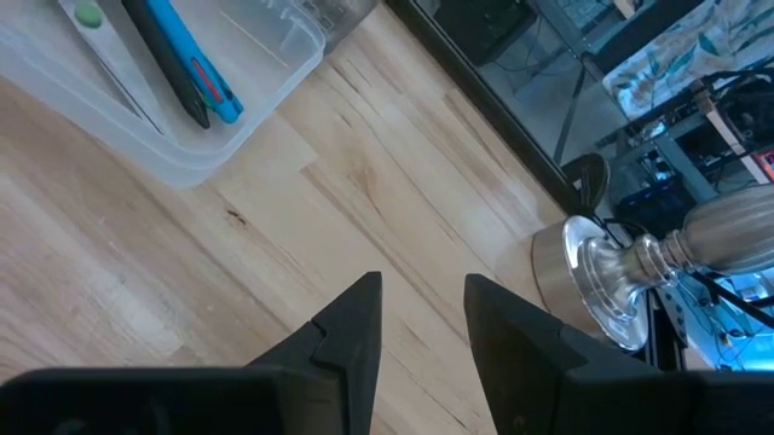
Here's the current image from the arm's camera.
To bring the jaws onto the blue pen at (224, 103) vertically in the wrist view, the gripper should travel 4.2 centimetres up.
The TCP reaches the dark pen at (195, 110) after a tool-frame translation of 10.9 centimetres to the left, 3.9 centimetres up and 11.0 centimetres forward.
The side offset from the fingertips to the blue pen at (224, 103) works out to 9.6 centimetres to the left.
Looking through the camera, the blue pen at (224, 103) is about 20.2 centimetres away.
